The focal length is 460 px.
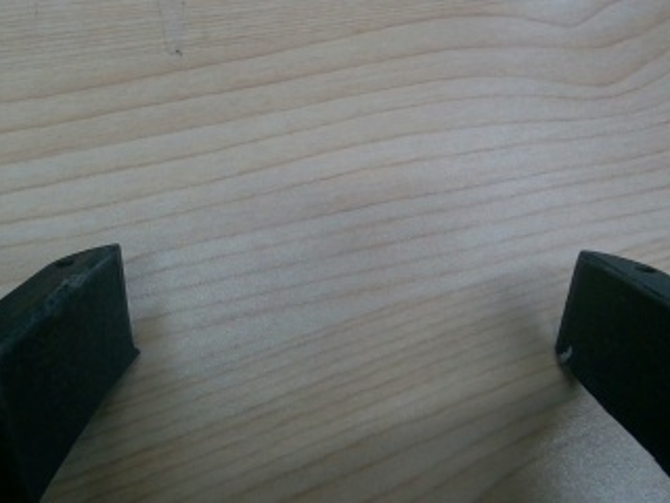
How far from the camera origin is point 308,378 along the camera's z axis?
94 millimetres

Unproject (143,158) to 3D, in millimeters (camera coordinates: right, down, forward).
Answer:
(-49, -24, 113)

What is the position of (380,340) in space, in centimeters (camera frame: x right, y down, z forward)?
(1.0, 1.9, 9.9)

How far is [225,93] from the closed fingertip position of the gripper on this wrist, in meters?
0.06

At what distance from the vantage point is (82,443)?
0.09 metres

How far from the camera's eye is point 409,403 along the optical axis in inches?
3.70

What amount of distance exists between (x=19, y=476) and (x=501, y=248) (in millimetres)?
102

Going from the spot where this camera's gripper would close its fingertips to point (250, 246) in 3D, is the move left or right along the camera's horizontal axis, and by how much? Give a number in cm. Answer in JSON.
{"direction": "left", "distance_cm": 2.1}

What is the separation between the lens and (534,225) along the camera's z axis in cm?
11.5

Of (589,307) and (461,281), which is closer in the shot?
(589,307)

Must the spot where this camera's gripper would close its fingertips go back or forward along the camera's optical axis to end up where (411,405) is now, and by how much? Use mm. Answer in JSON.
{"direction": "back", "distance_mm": 20}

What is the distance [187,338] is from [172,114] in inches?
2.42

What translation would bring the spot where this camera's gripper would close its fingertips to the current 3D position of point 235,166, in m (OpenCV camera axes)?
(-0.026, -0.029, 0.000)

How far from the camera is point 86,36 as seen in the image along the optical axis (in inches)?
5.03

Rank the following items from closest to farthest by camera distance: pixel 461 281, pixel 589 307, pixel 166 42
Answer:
1. pixel 589 307
2. pixel 461 281
3. pixel 166 42

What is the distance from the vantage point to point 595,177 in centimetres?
12.2

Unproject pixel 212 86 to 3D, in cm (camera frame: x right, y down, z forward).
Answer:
(-3.4, -4.6, 12.4)

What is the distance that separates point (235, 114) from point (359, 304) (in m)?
0.06

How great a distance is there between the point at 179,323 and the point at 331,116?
0.222 feet

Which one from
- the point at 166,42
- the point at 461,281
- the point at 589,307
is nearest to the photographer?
the point at 589,307

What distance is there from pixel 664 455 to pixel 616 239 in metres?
0.06

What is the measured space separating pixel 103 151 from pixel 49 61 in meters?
0.04

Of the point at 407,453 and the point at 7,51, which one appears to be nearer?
the point at 407,453

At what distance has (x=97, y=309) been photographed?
0.235 feet

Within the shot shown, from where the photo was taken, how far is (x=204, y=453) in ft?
0.28

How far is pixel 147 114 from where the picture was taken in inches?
4.66

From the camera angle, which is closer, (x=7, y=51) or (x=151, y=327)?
(x=151, y=327)
